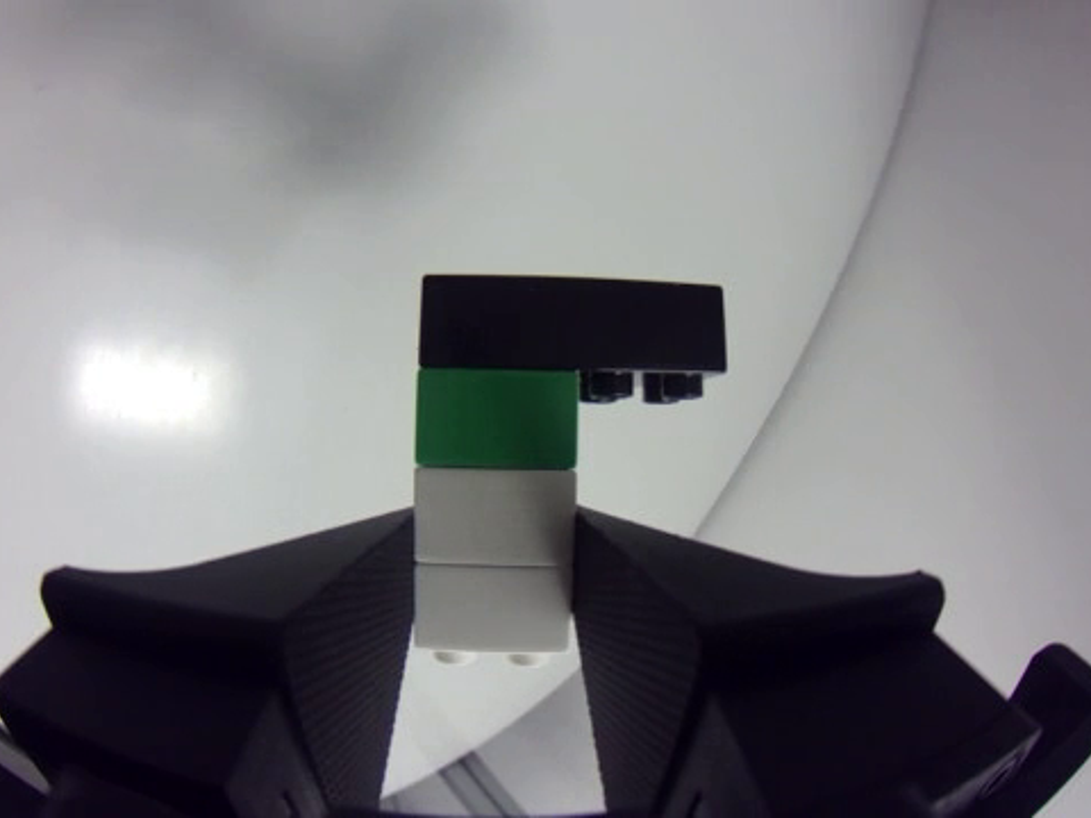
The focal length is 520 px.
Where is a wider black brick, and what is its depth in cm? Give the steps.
Position in the image: (573, 321)
Edges: (421, 320), (723, 329)
Span in pixels = √((723 - 421)² + (329 - 320)²) = 302 px
Real span ≈ 6.4 cm
Distance = focal length · real span / span in pixels = 520 · 6.4 / 302 = 11.0 cm
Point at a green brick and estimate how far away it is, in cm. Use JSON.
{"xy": [498, 421], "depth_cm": 10.3}
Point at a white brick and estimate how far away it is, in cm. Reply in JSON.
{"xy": [494, 516], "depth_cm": 10.1}
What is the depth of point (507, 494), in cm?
10.1
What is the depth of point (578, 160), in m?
0.228
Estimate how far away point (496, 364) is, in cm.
10.3
